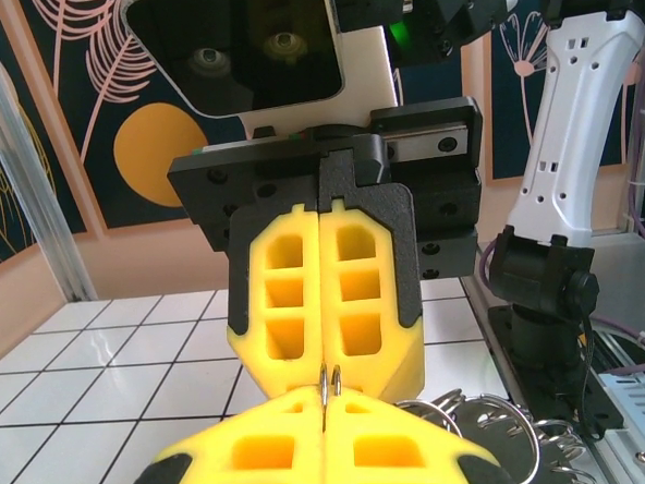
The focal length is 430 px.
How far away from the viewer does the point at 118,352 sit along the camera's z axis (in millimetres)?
610

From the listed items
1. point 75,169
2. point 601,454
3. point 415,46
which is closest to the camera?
point 415,46

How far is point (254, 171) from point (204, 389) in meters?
0.436

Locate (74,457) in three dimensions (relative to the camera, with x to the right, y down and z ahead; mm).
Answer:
(-259, 225, 439)

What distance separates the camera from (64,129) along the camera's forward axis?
74.2 cm

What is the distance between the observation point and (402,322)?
0.342 feet

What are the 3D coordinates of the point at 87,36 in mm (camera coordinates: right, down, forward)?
(-373, -326, 680)

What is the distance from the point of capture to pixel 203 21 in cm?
9.3

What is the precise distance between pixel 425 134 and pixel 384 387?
8.2 cm

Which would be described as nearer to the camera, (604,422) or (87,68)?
(604,422)

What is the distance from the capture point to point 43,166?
0.771 meters

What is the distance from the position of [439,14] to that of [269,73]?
12.9 centimetres

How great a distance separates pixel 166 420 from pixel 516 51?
679 mm

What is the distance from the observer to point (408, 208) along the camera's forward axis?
0.118 meters

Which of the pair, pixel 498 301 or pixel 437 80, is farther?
pixel 437 80

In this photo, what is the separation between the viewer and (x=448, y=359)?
19.38 inches

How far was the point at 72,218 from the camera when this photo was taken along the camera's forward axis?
0.811 m

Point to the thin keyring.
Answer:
(324, 385)
